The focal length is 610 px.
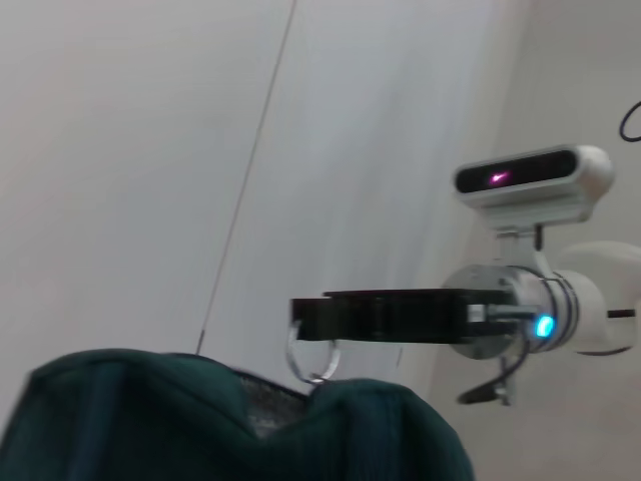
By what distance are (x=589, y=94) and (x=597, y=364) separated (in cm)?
64.9

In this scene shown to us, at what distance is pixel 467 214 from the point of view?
57.96 inches

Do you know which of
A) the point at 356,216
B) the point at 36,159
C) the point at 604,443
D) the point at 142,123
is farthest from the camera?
the point at 604,443

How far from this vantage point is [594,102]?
1501 millimetres

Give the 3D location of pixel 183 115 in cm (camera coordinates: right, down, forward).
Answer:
(-11.5, -11.3, 54.0)

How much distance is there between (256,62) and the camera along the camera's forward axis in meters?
0.613

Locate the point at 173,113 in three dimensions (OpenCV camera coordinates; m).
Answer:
(-0.121, -0.112, 0.528)

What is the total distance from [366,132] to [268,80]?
0.849 ft

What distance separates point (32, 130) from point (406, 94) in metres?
0.659

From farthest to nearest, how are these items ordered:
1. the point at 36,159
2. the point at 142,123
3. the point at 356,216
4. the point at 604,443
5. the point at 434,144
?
the point at 604,443 > the point at 434,144 > the point at 356,216 > the point at 142,123 > the point at 36,159

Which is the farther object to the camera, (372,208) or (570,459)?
(570,459)

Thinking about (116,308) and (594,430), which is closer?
(116,308)

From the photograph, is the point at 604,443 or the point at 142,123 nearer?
the point at 142,123

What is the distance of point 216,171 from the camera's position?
1.957ft

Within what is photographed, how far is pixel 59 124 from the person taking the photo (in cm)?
43.4

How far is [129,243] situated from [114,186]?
0.053 meters

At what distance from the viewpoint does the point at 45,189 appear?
0.436 meters

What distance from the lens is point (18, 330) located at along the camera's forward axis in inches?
17.51

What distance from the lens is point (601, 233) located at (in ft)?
4.764

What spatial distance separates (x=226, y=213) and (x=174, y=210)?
0.079 m

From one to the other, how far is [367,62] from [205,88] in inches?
12.99

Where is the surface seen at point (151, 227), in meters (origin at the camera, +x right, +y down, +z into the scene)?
(-0.143, -0.014, 0.537)

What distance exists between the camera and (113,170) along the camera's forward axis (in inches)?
19.12
